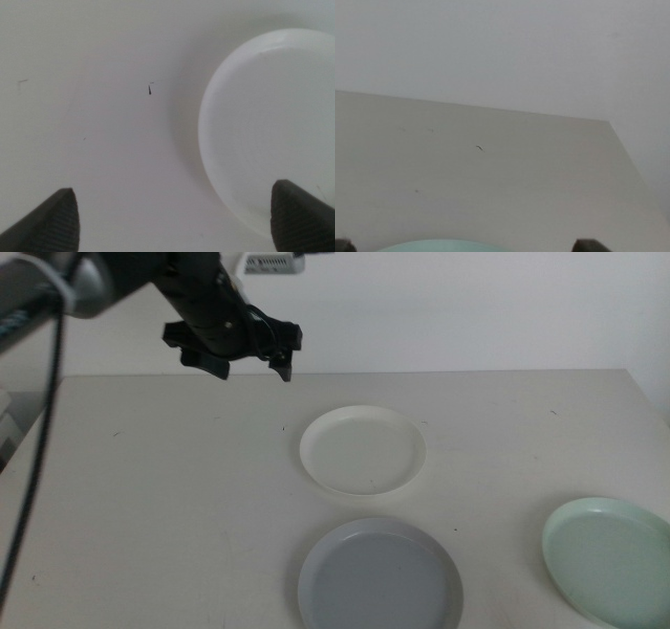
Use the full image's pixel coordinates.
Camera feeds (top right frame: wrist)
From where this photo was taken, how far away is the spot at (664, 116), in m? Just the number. 0.689
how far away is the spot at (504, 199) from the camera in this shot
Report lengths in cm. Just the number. 46.9
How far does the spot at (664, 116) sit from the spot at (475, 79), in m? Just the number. 0.254
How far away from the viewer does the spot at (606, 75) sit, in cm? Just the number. 65.7
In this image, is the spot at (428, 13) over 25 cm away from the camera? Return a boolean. True
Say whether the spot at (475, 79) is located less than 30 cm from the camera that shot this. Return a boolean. False
